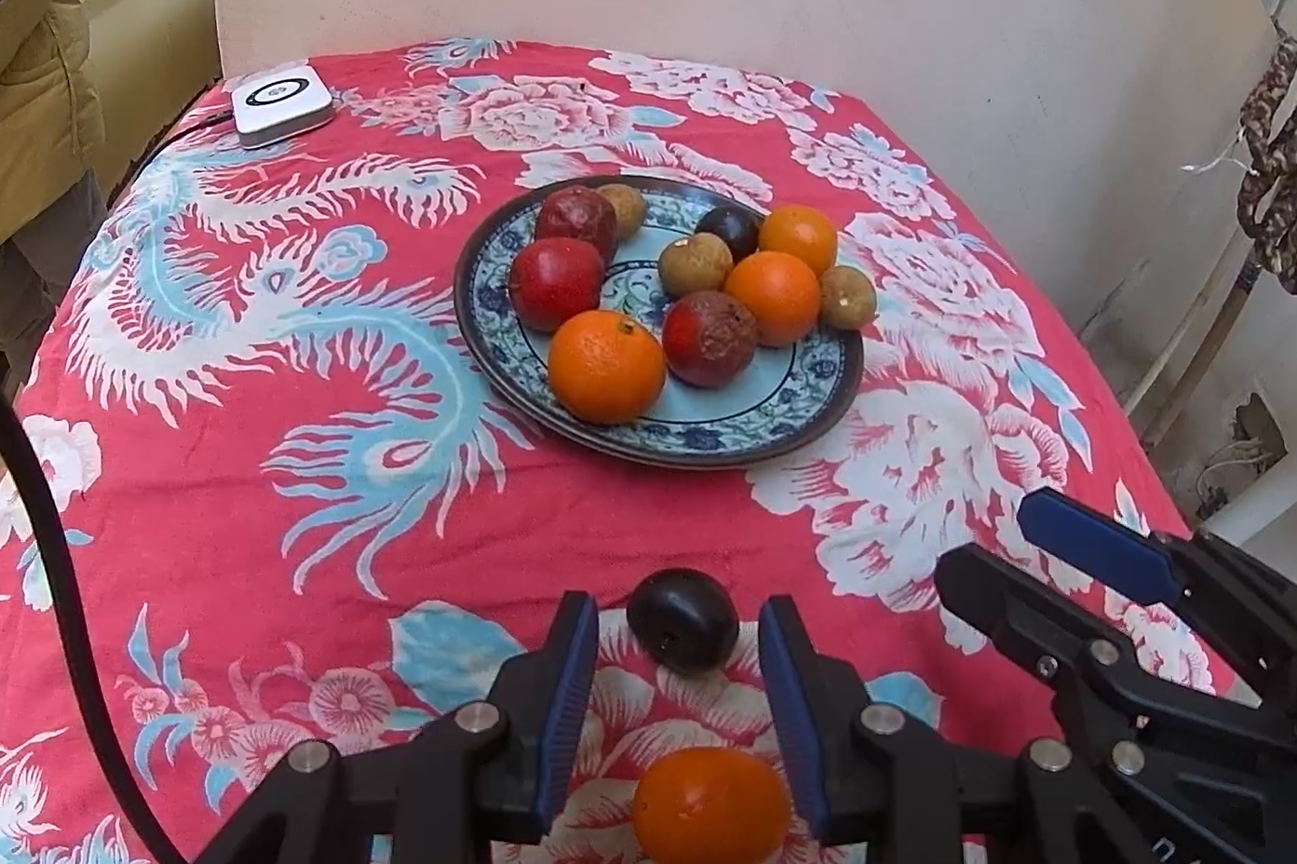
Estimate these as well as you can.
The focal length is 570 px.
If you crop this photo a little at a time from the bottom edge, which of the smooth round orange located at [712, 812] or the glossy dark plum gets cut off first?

the smooth round orange

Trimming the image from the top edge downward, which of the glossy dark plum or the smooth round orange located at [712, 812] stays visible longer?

the smooth round orange

